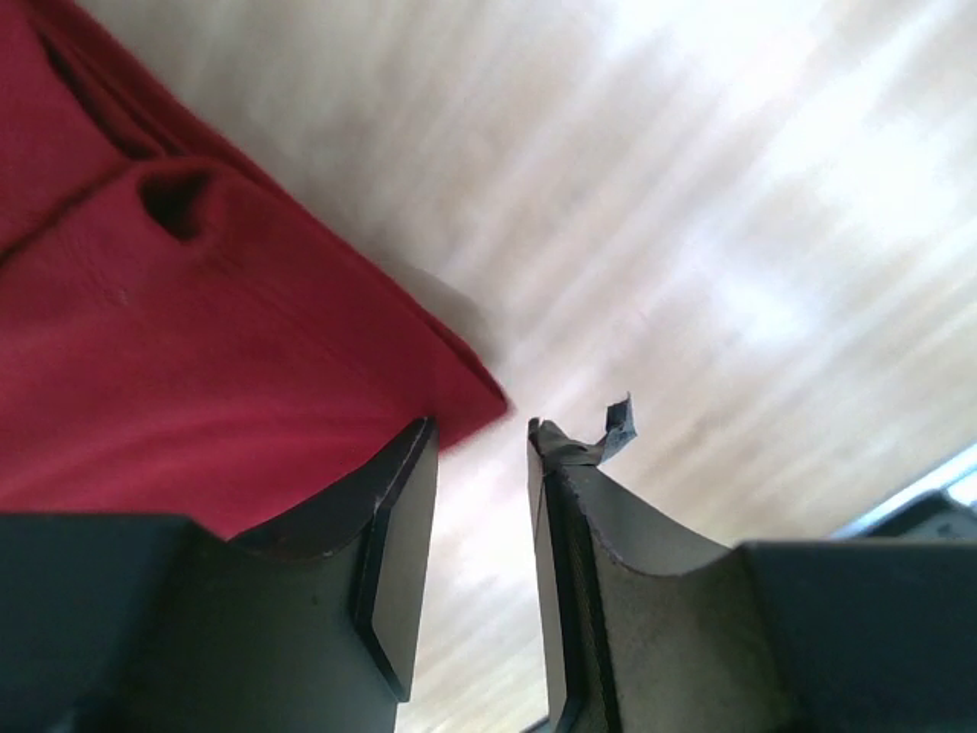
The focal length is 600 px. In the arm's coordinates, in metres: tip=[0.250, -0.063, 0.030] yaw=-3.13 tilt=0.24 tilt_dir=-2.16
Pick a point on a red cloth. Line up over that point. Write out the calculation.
Red cloth: pixel (208, 359)
Where the gripper would land: (472, 395)
Gap right in the picture ~ -0.063 m
Gap up in the picture ~ 0.020 m
Picture right, in the arm's axes = (cos(yaw), sin(yaw)) = (cos(-3.13), sin(-3.13)) = (-1.000, -0.012)
Picture up, in the arm's axes = (-sin(yaw), cos(yaw)) = (0.012, -1.000)
Move = gap right * picture right + gap up * picture up = -0.063 * (-1.000, -0.012) + 0.020 * (0.012, -1.000) = (0.063, -0.019) m
Goal = tip + move = (0.250, -0.063) + (0.063, -0.019) = (0.313, -0.082) m
Length of the move = sqrt(0.063**2 + (-0.019)**2) = 0.066 m
Already lined up (within 0.02 m)? 0.066 >= 0.02, so no
